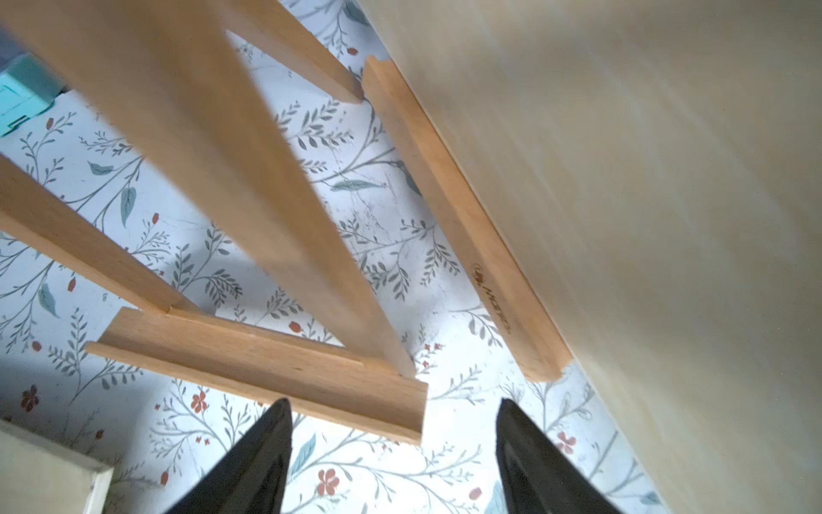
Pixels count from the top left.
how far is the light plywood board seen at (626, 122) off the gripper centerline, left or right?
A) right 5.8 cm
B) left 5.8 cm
A
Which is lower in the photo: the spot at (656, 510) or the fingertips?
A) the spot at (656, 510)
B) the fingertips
A
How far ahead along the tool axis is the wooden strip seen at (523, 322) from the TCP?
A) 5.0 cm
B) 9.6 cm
A
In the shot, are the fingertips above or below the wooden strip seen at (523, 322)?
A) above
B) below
B
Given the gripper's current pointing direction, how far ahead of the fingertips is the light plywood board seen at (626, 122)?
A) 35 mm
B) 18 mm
B
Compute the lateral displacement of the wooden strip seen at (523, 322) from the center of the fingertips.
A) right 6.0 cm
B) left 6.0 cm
A
